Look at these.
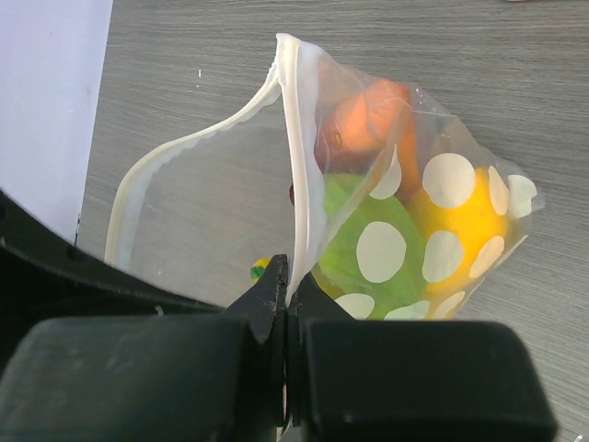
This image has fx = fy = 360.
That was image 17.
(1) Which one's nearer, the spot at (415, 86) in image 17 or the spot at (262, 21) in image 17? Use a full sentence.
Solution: Looking at the spot at (415, 86) in image 17 and the spot at (262, 21) in image 17, what sits nearer the lens is the spot at (415, 86) in image 17.
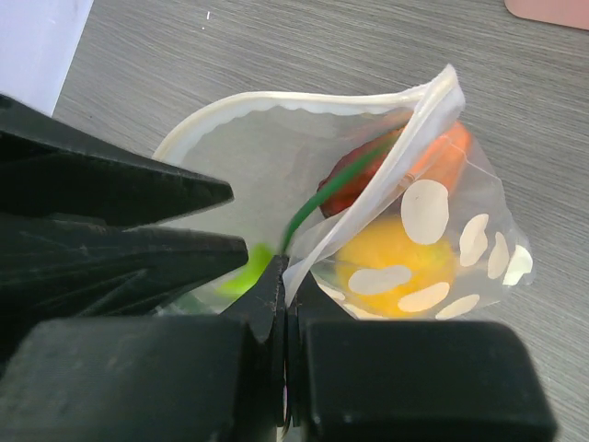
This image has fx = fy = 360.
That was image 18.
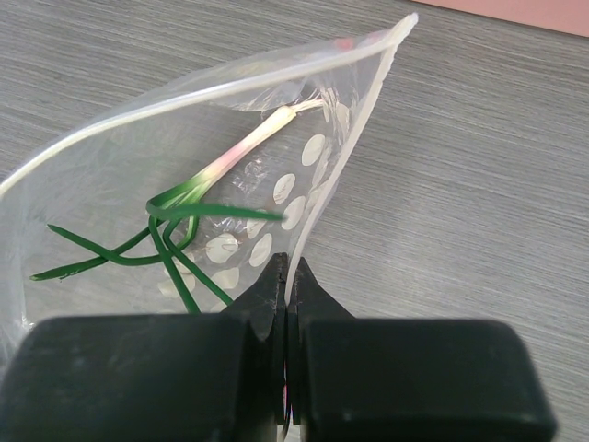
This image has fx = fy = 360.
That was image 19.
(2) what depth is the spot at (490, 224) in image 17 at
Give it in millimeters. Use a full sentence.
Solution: The distance from the camera to the spot at (490, 224) in image 17 comes out to 204 mm.
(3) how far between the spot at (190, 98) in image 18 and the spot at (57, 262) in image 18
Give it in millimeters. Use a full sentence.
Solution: Between the spot at (190, 98) in image 18 and the spot at (57, 262) in image 18, the distance is 443 mm.
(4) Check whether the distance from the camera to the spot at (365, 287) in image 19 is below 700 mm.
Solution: yes
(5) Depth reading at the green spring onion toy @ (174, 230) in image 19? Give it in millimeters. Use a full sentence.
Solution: The green spring onion toy @ (174, 230) in image 19 has a depth from the camera of 346 mm.
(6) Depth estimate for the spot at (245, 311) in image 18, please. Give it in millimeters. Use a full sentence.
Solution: The photo places the spot at (245, 311) in image 18 at a depth of 86 mm.
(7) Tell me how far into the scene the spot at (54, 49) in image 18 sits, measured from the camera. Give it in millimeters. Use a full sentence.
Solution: The camera is separated from the spot at (54, 49) in image 18 by 613 mm.
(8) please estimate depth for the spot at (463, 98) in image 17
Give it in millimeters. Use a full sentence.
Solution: The depth at the spot at (463, 98) in image 17 is 317 mm.
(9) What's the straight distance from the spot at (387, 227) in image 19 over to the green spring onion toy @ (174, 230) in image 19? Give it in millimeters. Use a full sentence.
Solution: The Euclidean distance from the spot at (387, 227) in image 19 to the green spring onion toy @ (174, 230) in image 19 measures 201 mm.
